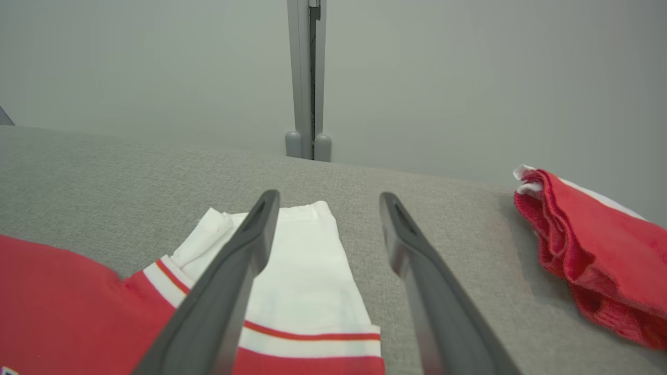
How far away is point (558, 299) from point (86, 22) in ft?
2.885

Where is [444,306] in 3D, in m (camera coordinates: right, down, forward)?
(0.028, 0.031, 0.063)

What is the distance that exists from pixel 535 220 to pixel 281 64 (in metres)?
0.479

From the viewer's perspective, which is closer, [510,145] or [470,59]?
[470,59]

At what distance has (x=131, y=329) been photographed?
13.8 centimetres

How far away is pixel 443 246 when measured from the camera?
0.213 m

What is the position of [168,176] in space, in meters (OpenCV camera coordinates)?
(-0.170, -0.006, 0.264)

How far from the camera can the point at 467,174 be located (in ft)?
1.907

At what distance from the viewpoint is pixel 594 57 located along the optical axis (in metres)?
0.397

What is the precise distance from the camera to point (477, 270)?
0.641 ft

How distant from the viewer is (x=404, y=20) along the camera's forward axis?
16.63 inches

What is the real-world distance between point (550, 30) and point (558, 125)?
17.9cm

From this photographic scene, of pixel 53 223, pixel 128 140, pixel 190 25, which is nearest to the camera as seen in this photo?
pixel 53 223

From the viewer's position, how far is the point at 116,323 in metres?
0.141

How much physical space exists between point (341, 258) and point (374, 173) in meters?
0.136

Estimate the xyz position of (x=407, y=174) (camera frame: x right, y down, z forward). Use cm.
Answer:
(9.2, -1.0, 30.8)

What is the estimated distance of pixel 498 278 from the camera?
0.191 metres

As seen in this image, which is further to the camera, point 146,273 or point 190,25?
point 190,25

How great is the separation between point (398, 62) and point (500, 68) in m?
0.175

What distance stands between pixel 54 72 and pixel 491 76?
1004 millimetres

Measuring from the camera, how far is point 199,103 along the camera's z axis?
0.588 m

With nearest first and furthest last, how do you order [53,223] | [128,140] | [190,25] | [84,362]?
[84,362] < [53,223] < [128,140] < [190,25]

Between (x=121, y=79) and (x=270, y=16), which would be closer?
(x=270, y=16)
